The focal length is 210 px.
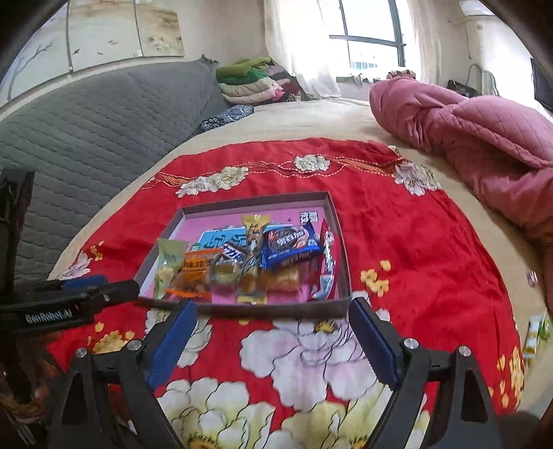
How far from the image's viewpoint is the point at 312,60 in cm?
180.2

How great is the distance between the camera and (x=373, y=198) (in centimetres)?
36.8

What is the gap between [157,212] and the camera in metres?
0.464

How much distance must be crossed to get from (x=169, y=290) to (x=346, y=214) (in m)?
0.303

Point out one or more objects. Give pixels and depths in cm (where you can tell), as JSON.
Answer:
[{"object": "blue packet", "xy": [290, 249], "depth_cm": 23.8}, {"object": "rolled pink quilt", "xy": [467, 131]}, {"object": "grey quilted headboard", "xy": [104, 117]}]

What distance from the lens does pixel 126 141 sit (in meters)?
0.686

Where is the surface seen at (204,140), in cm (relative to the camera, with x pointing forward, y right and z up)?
(92.1, -34.2, 49.8)

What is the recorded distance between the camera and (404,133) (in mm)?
555

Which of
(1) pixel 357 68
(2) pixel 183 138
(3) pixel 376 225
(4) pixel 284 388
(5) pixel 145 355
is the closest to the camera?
(5) pixel 145 355

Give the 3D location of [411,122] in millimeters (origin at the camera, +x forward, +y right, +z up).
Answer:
(510, 452, 395)

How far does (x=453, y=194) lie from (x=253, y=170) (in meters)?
0.522

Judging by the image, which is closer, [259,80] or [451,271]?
[451,271]

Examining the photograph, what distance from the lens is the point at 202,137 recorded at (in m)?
0.987

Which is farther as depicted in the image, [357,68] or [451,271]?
[357,68]

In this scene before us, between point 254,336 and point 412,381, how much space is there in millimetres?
192

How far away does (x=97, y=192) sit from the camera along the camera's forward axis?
1.872ft

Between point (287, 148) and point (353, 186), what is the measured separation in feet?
0.972

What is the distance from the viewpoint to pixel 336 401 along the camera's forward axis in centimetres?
14.8
